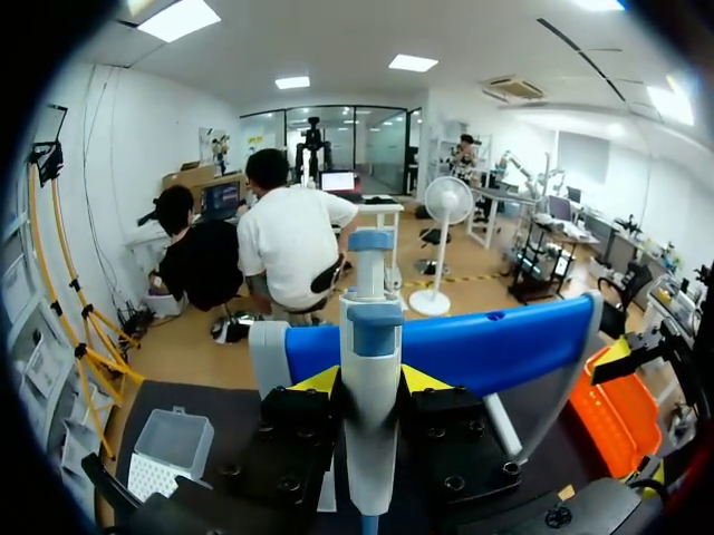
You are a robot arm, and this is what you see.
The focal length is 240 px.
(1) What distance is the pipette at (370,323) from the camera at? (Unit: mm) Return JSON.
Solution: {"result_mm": 79}
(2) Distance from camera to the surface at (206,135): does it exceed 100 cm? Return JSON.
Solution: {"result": true}
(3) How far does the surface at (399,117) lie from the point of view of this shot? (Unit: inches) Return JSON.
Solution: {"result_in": 183.5}
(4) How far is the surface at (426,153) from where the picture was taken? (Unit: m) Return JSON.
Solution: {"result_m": 4.003}
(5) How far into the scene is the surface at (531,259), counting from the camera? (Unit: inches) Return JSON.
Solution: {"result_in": 80.1}
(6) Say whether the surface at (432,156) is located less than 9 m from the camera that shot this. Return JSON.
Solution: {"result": true}
